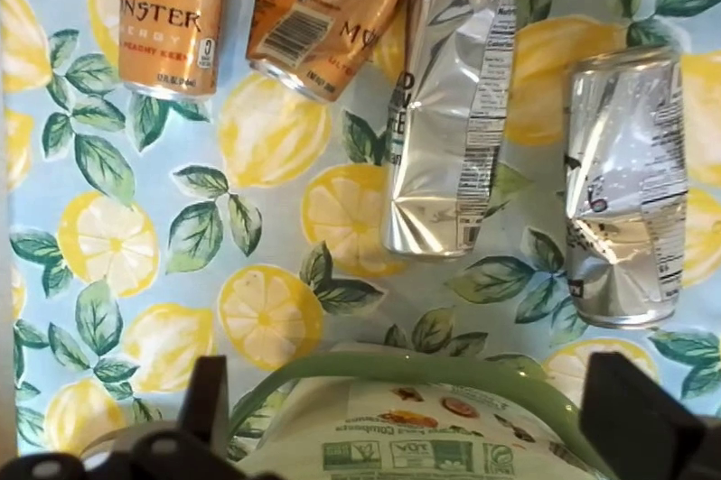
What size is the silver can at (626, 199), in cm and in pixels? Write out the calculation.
Real span ≈ 15.1 cm
Edge pixels: (625, 51), (627, 328)
Span in the image = √((627 - 625)² + (328 - 51)²) = 277 px
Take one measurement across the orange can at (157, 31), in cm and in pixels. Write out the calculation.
Real span ≈ 5.5 cm
Edge pixels: (119, 31), (218, 33)
Span in the image = √((218 - 119)² + (33 - 31)²) = 99 px
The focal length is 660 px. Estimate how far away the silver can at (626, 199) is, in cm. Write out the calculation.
Depth = focal length × real span / span in the image = 660 × 15.1 / 277 = 36.0 cm
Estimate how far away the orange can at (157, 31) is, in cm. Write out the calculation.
Depth = focal length × real span / span in the image = 660 × 5.5 / 99 = 36.7 cm
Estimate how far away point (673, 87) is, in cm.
33.9
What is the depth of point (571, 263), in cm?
38.9
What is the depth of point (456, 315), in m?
0.445
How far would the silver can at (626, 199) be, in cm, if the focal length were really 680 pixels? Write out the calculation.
Depth = focal length × real span / span in the image = 680 × 15.1 / 277 = 37.1 cm
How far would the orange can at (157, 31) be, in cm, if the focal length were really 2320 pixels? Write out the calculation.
Depth = focal length × real span / span in the image = 2320 × 5.5 / 99 = 128.9 cm
